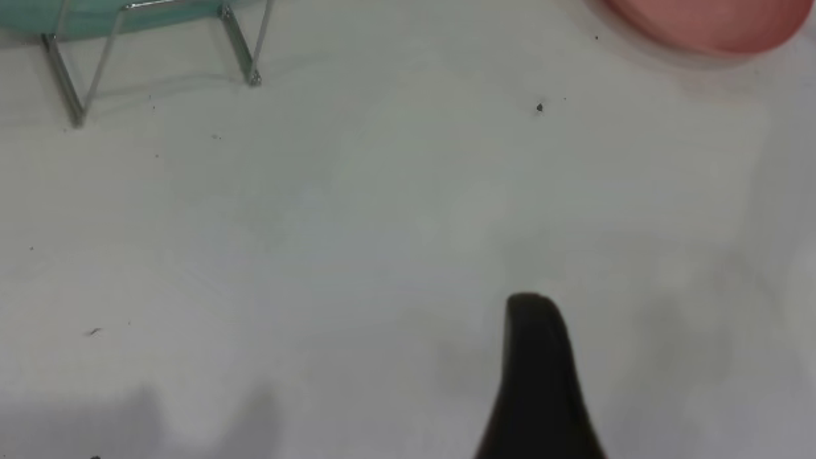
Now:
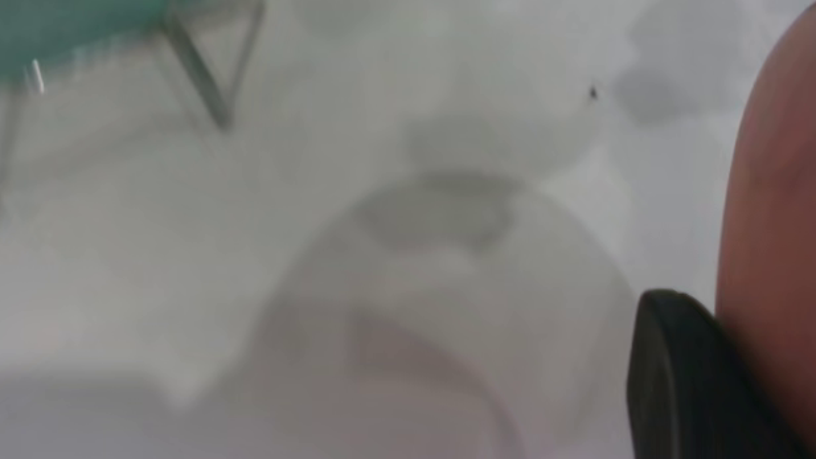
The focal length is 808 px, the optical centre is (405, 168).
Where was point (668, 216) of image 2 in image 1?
[583, 210]
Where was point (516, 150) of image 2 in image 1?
[468, 140]
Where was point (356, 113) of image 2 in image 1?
[349, 92]
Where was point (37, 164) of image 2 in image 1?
[120, 88]
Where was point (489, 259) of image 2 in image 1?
[432, 214]
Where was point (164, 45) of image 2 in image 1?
[219, 23]
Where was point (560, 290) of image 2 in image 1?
[484, 247]
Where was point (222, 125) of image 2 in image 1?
[250, 84]
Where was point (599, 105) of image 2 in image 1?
[541, 119]
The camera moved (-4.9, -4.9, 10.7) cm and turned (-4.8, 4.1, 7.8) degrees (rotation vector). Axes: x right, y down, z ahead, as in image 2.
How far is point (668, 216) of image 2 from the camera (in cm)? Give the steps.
Match in image 1: (583, 210)
Lens distortion: small
With the camera's turn undone = (583, 210) rotated by (4.8, -4.1, -7.8) degrees = (523, 122)
Shift in x = 523 - 668 = -145 px
Pixels from centre = 523 - 405 = 118 px
Depth = (focal length * move right - pixels from centre * move ahead) / shift = (808 * (-4.9) - 118 * 10.7) / (-145) = (-3959.2 - 1262.6) / (-145) = -5221.8 / (-145) = 36.0 cm
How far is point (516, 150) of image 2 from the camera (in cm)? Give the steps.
Match in image 1: (468, 140)
Lens distortion: small
With the camera's turn undone = (468, 140) rotated by (4.8, -4.1, -7.8) degrees = (401, 68)
Shift in x = 401 - 516 = -115 px
Pixels from centre = 401 - 405 = -4 px
Depth = (focal length * move right - pixels from centre * move ahead) / shift = (808 * (-4.9) - (-4) * 10.7) / (-115) = (-3959.2 - (-42.8)) / (-115) = -3916.4 / (-115) = 34.1 cm
